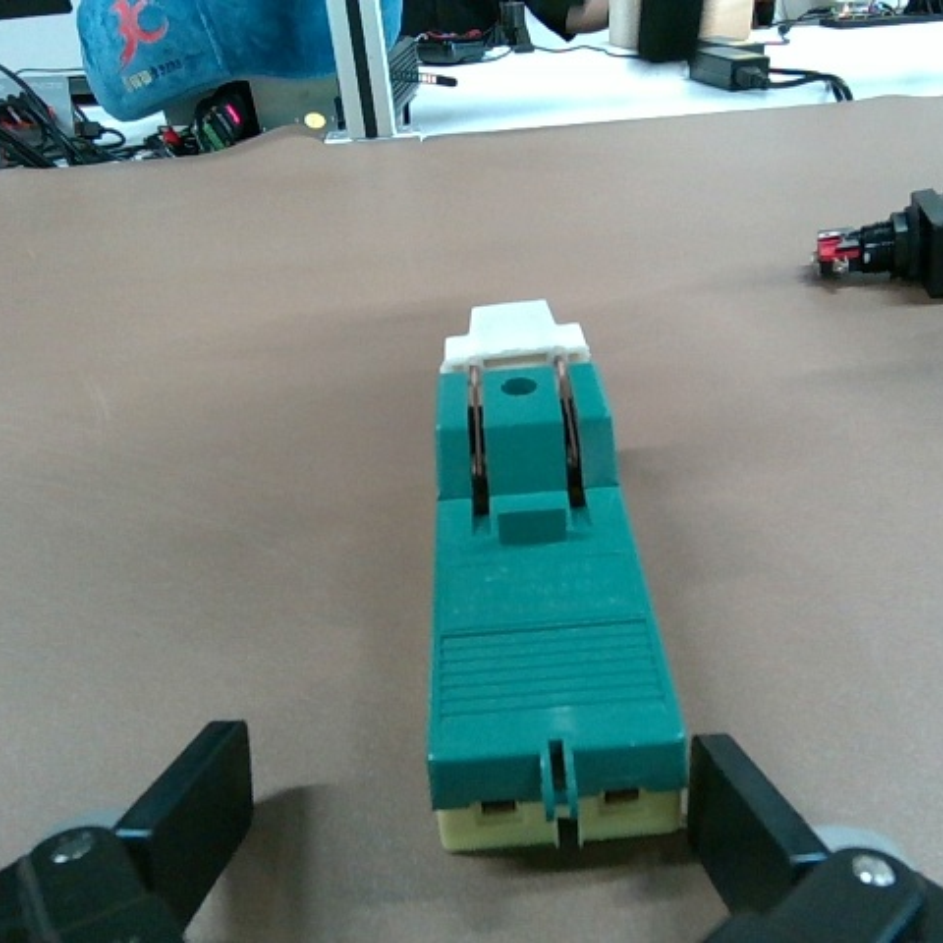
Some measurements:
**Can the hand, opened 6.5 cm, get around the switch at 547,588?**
yes

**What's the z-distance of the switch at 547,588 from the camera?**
Looks like 15.2 cm.

